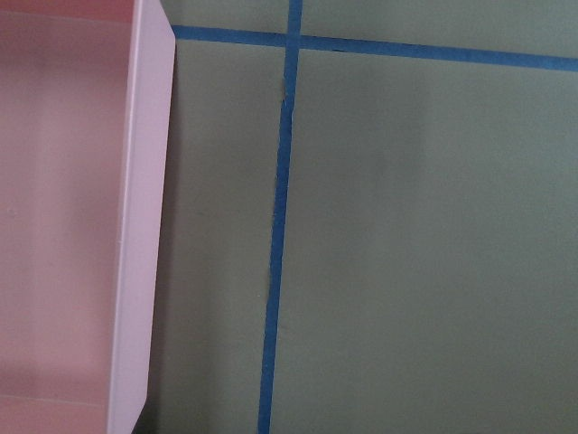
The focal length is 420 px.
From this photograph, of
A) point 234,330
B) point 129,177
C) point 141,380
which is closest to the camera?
point 129,177

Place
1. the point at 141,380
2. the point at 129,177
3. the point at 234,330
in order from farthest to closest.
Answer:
1. the point at 234,330
2. the point at 141,380
3. the point at 129,177

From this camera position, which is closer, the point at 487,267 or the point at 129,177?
the point at 129,177

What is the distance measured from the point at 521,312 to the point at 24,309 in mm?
406

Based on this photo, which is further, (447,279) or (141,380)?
(447,279)

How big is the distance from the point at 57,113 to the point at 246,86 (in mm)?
149

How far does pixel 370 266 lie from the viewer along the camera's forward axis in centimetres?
34.1

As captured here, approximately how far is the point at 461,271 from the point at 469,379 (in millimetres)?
91

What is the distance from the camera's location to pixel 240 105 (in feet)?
1.083

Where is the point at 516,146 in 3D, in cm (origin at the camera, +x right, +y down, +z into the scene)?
(18.2, -5.6, 33.6)

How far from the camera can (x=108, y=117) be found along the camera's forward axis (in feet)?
1.073

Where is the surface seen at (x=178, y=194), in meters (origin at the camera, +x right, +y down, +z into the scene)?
(-0.089, -0.017, 0.334)

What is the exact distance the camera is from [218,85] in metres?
0.329

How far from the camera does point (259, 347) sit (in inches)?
13.53

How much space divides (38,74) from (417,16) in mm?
300

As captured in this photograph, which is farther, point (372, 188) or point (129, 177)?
point (372, 188)

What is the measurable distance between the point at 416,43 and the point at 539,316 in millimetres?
244

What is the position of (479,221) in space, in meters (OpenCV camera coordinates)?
(0.154, 0.005, 0.340)

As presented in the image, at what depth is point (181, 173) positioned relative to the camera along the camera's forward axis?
1.093ft

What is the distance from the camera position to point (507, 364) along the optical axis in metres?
0.348

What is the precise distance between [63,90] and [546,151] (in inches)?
15.24

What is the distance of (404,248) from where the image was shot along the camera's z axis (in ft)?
1.116

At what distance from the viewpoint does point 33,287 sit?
0.335 metres
